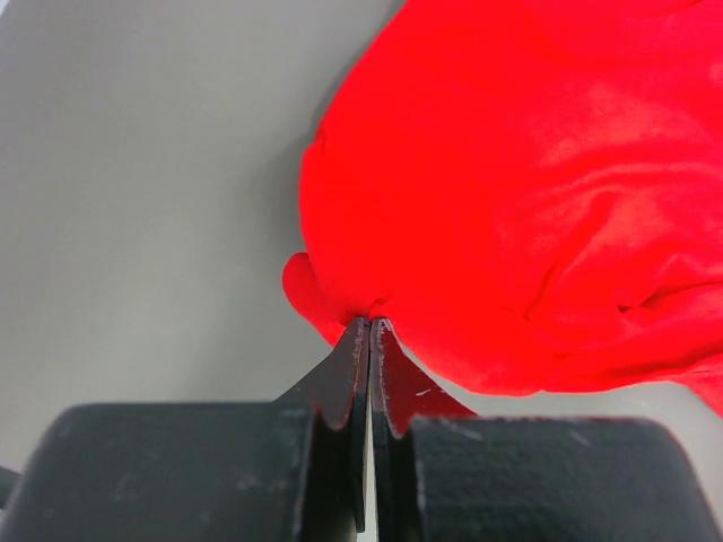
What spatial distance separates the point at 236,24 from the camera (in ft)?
0.82

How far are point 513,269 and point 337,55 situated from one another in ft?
0.55

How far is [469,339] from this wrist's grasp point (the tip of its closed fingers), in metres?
0.14

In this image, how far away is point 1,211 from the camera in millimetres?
239

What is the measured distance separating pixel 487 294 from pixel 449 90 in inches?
4.86

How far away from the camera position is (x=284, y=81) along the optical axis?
0.26 metres

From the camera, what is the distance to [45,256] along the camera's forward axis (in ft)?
0.80

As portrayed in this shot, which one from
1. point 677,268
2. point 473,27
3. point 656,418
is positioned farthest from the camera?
point 656,418

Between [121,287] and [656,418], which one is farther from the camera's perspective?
[656,418]

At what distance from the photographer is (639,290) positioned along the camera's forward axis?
11.01 inches

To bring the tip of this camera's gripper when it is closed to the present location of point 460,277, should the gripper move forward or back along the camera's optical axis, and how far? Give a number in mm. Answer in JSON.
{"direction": "forward", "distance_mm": 120}

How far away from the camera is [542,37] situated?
0.25m

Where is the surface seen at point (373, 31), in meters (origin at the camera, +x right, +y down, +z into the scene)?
(0.004, -0.144, 0.263)

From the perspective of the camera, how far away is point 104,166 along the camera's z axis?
245mm

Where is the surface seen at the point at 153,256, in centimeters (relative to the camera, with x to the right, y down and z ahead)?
(-12.4, -0.9, 25.4)

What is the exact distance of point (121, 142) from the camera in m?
0.25

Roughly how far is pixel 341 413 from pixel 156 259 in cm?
21.9

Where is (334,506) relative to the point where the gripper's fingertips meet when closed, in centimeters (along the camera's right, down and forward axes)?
(-0.5, 1.0, -9.5)

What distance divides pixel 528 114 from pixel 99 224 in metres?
0.26

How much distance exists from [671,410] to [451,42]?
0.982ft

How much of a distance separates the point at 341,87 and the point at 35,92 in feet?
0.55

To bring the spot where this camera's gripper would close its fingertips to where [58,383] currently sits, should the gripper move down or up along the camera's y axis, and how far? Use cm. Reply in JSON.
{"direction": "down", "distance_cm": 4.5}

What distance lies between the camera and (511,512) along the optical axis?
0.03 m

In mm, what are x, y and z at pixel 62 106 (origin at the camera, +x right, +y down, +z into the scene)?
(-167, -91, 240)

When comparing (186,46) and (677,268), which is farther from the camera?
(677,268)

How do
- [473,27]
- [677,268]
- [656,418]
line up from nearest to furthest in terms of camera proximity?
1. [473,27]
2. [677,268]
3. [656,418]
